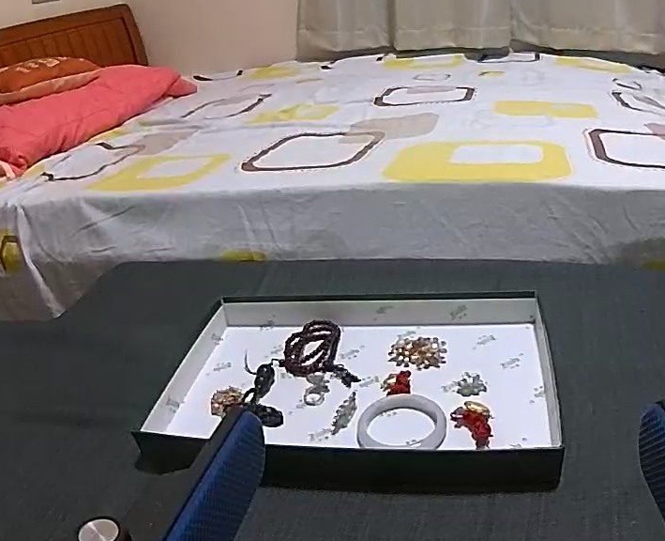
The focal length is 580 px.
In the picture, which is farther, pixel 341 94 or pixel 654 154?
pixel 341 94

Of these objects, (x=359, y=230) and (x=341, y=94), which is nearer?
(x=359, y=230)

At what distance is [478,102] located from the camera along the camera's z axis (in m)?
1.154

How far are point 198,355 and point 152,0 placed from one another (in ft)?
7.150

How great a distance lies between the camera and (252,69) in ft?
7.113

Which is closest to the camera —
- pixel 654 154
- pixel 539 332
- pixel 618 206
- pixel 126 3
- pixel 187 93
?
pixel 539 332

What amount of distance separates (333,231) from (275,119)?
0.576 metres

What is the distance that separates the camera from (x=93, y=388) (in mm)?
534

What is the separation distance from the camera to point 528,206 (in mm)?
668

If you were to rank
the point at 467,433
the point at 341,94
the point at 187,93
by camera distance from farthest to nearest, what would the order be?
the point at 187,93 > the point at 341,94 > the point at 467,433

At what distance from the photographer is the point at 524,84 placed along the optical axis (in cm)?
134.8

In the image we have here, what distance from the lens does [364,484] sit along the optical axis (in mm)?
387

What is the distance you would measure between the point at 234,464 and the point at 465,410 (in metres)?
0.355

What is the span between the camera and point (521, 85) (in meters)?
1.321

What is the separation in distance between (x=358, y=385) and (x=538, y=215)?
33.3 centimetres

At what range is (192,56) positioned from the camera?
2.269m

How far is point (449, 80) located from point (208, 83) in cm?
96.2

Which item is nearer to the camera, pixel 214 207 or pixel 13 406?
pixel 13 406

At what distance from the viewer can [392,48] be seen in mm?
1970

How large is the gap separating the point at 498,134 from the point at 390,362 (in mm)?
529

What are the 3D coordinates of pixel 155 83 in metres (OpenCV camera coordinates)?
(-0.587, -0.583, 1.716)

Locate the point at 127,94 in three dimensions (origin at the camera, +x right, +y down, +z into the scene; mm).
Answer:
(-641, -517, 1612)

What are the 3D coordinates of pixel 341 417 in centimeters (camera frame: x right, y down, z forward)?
(0.5, 11.7, 45.3)
